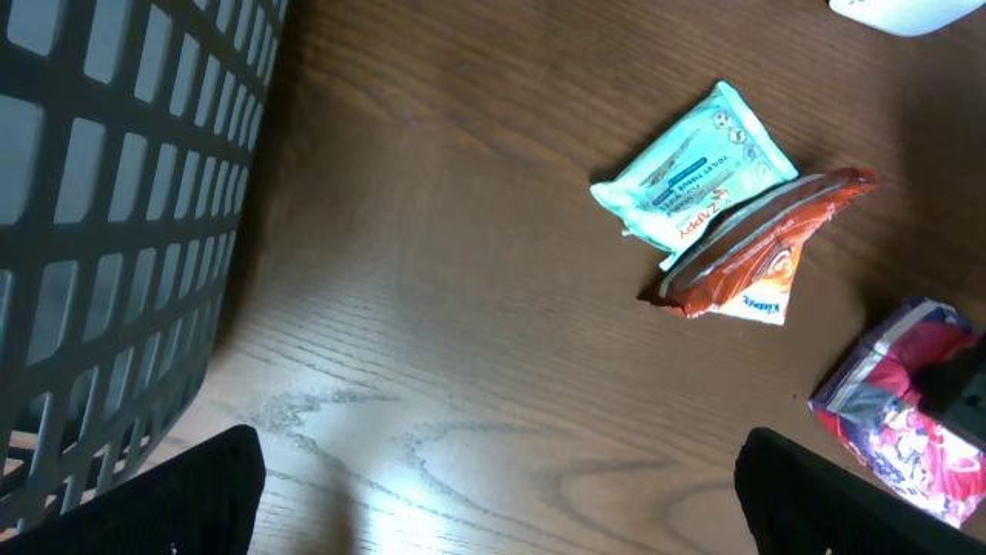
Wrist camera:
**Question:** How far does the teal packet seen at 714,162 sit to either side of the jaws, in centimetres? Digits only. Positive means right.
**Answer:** +14.8

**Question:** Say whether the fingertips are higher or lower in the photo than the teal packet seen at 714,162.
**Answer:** lower

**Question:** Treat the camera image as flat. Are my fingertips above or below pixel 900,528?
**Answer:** above

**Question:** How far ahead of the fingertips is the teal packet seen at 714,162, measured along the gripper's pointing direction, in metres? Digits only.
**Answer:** 0.268

